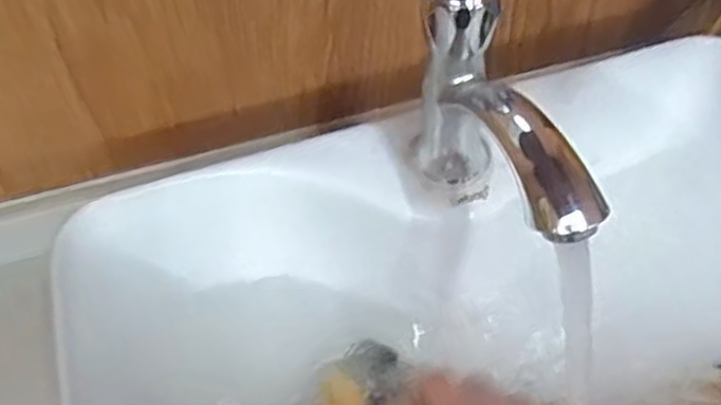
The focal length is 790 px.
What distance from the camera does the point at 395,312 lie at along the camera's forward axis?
1.663 ft

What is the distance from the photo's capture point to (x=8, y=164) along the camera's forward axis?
0.56 meters

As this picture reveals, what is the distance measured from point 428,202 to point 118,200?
182 millimetres

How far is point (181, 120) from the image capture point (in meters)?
0.58

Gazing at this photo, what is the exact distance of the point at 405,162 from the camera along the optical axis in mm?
473

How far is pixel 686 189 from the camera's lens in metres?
0.54

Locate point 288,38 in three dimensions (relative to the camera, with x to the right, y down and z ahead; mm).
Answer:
(-51, -116, 547)

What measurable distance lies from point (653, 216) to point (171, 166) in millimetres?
356

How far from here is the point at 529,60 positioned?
0.64m

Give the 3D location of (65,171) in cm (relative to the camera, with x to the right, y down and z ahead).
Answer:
(-21.6, -2.4, 58.0)

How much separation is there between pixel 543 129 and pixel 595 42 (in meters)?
0.34

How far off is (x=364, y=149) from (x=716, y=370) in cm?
25.2

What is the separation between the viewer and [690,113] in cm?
53.3

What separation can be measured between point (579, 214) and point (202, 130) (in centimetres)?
33.9

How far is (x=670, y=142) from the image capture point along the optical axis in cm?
54.1

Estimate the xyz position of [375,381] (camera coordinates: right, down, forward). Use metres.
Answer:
(0.010, 0.105, 0.480)

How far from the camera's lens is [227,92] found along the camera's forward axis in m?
0.57
